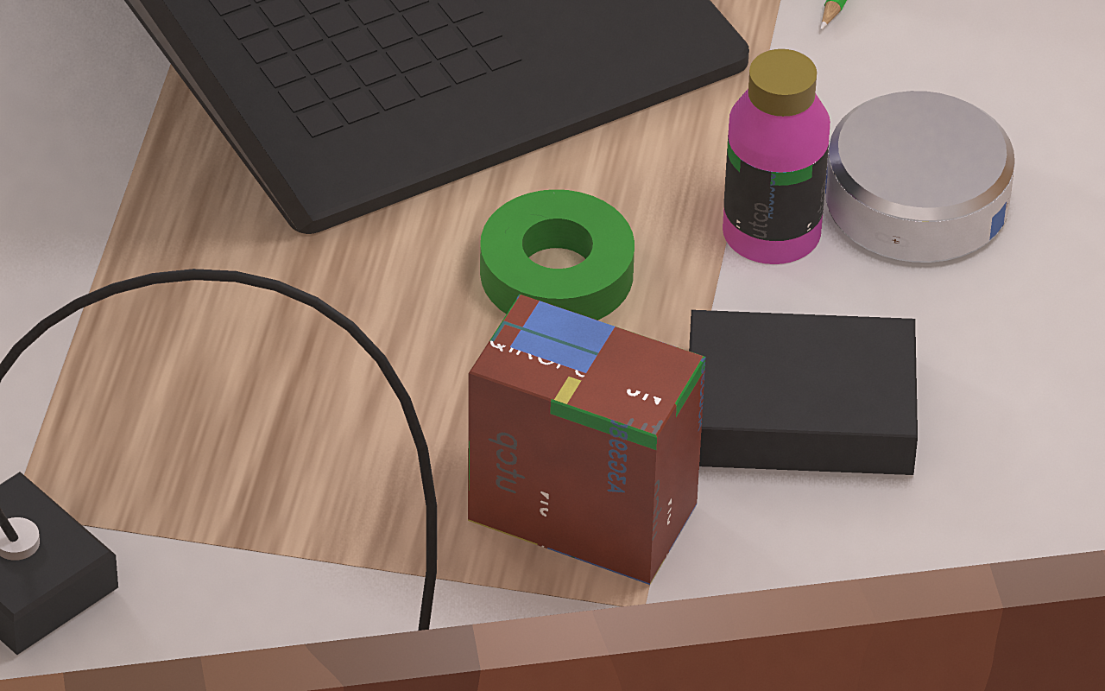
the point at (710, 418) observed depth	1.98 m.
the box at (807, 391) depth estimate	1.99 m.
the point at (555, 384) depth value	1.89 m.
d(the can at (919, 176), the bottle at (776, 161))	0.08 m.
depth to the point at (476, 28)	2.16 m.
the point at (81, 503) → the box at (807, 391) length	0.32 m.
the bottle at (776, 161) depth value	2.03 m.
